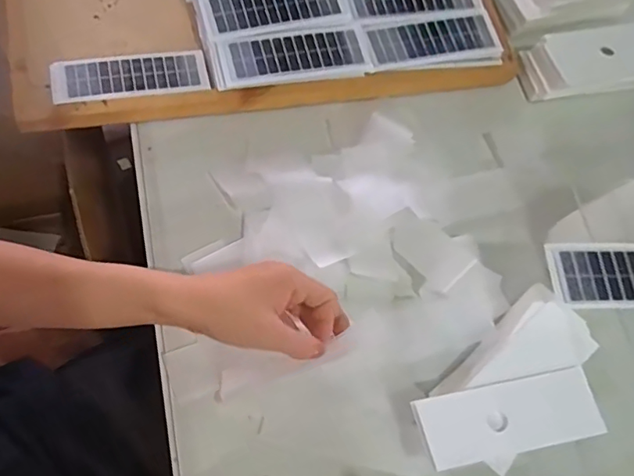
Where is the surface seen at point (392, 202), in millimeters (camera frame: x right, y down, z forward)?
(61, -29, 505)

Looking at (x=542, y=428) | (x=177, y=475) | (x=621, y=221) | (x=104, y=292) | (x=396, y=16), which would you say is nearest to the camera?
(x=104, y=292)

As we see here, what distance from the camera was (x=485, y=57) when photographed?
0.610 meters

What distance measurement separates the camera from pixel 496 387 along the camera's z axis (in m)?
0.458

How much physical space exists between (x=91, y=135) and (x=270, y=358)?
47.2cm

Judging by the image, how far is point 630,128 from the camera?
2.162ft

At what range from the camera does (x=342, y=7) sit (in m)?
0.574

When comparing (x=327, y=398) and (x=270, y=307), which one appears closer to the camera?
(x=270, y=307)

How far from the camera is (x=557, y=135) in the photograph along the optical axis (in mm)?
630

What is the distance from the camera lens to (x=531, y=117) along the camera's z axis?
2.062 ft

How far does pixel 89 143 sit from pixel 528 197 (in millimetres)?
551

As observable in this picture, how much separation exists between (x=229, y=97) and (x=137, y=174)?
115 millimetres

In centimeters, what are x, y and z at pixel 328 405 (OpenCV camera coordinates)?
(0.6, 13.7, 43.9)

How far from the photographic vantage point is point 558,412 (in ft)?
1.527

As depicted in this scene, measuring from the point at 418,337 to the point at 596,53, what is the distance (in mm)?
359

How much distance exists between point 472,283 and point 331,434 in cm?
19.0

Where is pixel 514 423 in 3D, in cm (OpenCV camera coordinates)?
(14.7, 14.6, 45.0)

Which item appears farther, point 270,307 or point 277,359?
point 277,359

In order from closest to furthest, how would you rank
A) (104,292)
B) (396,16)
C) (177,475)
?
1. (104,292)
2. (177,475)
3. (396,16)

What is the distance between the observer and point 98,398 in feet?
1.875

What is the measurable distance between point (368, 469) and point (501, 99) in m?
0.406

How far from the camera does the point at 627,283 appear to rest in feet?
1.533

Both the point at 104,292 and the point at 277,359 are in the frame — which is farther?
the point at 277,359
